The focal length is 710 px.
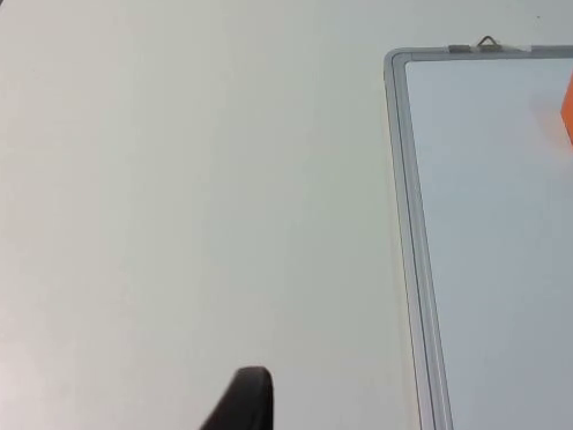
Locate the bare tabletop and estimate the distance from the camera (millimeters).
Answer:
(165, 155), 552 millimeters

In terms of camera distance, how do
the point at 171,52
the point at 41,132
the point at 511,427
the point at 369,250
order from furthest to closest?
1. the point at 171,52
2. the point at 41,132
3. the point at 369,250
4. the point at 511,427

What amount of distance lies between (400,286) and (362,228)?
5.5 centimetres

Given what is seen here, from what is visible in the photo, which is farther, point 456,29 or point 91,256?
point 456,29

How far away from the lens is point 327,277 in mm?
467

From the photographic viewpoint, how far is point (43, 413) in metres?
0.412

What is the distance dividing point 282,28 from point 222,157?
0.588 feet

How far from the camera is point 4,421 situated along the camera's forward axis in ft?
1.345

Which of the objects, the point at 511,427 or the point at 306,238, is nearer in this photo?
the point at 511,427

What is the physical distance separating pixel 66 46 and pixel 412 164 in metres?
0.338

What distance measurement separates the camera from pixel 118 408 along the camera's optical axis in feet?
1.353

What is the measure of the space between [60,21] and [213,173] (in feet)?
0.859

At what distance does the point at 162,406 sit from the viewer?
41.3 centimetres

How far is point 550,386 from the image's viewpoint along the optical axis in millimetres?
405

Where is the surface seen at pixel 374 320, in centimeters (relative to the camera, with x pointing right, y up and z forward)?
(5.6, -6.7, 44.4)

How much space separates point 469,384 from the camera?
408mm

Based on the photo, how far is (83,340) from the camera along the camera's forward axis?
1.455 ft

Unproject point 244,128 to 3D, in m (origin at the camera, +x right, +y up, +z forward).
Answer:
(-0.034, 0.069, 0.569)
